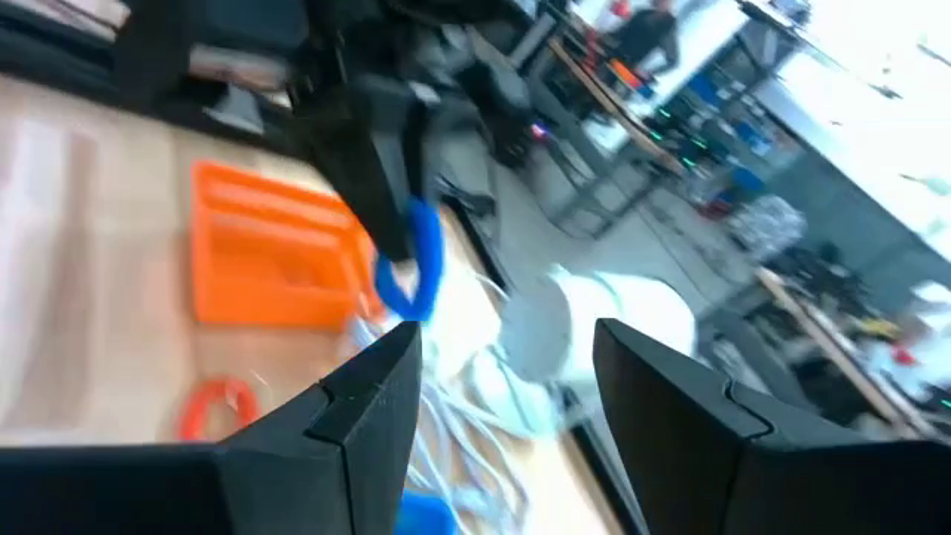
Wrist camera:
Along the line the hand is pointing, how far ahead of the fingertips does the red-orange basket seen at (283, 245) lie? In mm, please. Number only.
301
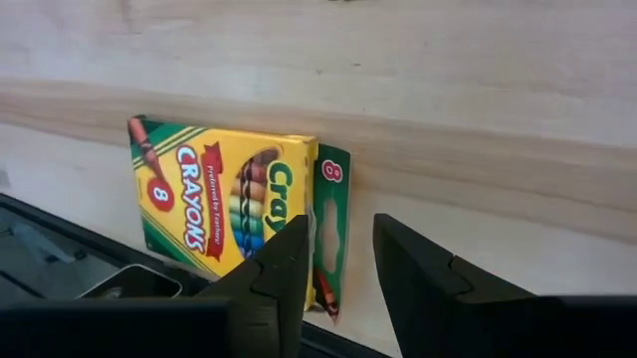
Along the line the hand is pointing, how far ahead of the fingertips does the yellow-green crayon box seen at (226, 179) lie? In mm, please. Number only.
29
